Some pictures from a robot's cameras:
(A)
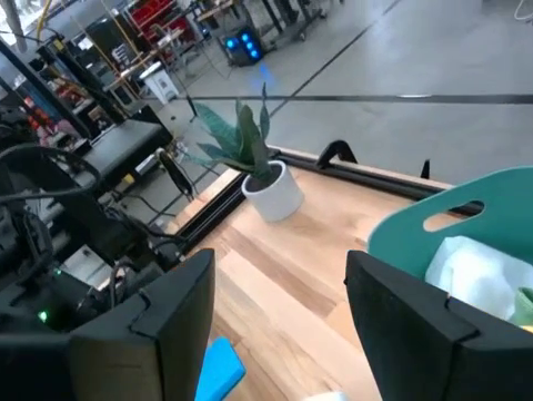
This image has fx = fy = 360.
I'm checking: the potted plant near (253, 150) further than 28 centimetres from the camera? yes
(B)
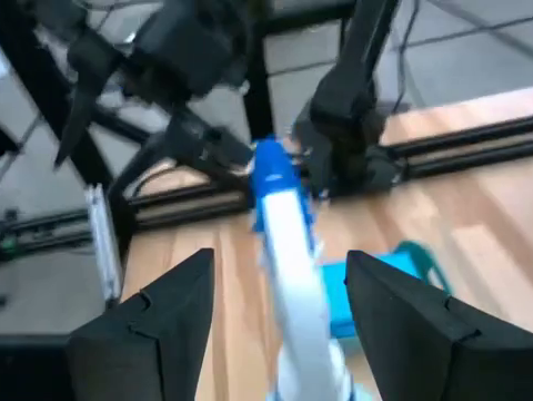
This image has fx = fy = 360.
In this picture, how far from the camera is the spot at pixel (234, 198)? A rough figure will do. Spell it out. fifty-eight centimetres
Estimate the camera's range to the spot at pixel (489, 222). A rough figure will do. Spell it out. forty-nine centimetres
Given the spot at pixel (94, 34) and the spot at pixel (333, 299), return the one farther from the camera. the spot at pixel (333, 299)
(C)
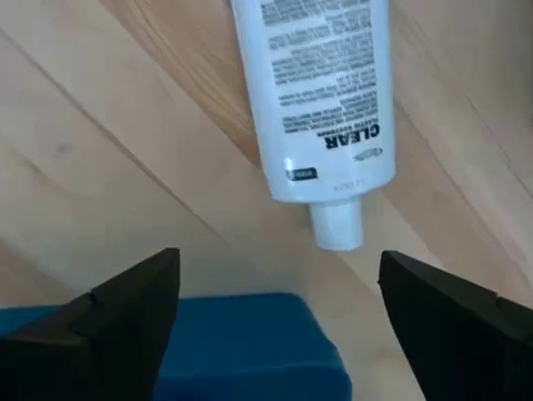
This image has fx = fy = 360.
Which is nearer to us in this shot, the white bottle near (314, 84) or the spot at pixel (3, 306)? the white bottle near (314, 84)
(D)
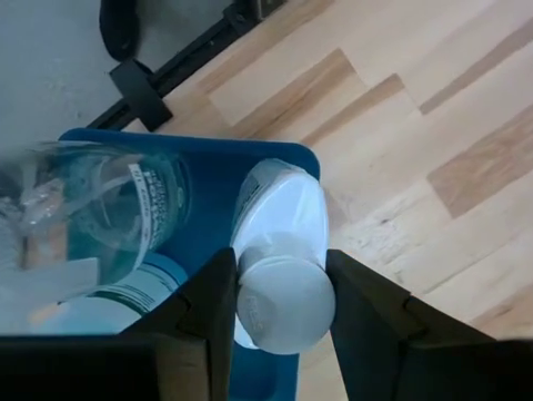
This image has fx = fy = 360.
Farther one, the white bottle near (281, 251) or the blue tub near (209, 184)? the blue tub
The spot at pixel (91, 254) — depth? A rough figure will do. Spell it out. fifteen centimetres
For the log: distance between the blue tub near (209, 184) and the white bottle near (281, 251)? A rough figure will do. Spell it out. twenty-three centimetres
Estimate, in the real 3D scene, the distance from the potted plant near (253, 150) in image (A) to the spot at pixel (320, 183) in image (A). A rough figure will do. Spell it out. seventeen centimetres
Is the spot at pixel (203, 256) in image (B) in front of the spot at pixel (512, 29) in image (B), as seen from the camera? yes
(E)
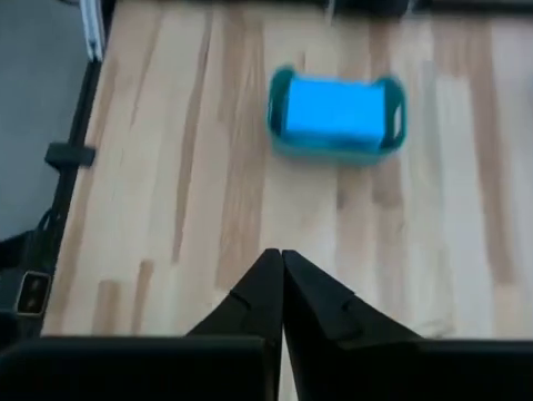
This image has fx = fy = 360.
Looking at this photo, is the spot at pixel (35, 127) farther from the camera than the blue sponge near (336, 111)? yes
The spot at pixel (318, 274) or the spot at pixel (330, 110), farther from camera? the spot at pixel (330, 110)
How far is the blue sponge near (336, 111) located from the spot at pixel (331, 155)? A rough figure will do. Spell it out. five centimetres
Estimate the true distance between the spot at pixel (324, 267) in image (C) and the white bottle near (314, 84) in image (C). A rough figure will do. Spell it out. twelve centimetres
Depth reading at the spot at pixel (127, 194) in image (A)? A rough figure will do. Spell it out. three hundred fifty-two centimetres
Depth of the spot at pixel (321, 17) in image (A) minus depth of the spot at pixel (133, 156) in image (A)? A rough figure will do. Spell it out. three hundred ninety-eight centimetres
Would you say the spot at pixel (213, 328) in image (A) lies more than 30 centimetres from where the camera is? yes
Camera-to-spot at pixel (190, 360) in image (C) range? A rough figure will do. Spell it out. seventeen centimetres
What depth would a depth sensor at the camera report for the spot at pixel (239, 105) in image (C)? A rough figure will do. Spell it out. nineteen centimetres
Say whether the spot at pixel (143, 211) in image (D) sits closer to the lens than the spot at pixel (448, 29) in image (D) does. yes
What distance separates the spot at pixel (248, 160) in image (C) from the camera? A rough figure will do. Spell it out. twenty centimetres
